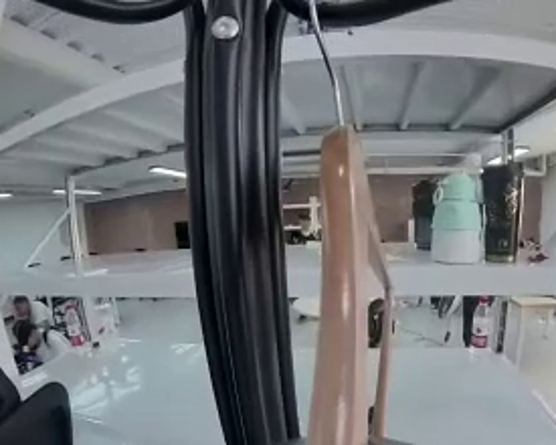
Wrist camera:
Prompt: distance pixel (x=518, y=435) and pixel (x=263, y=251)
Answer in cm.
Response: 78.9 cm.

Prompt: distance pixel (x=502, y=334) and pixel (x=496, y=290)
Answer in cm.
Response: 70.8 cm.

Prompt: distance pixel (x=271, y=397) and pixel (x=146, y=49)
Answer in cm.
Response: 268.9 cm.

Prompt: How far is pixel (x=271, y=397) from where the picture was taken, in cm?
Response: 15.4 cm.

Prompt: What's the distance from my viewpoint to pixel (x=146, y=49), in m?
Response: 2.227 m.

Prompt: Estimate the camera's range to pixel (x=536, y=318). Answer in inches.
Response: 127.9 in.

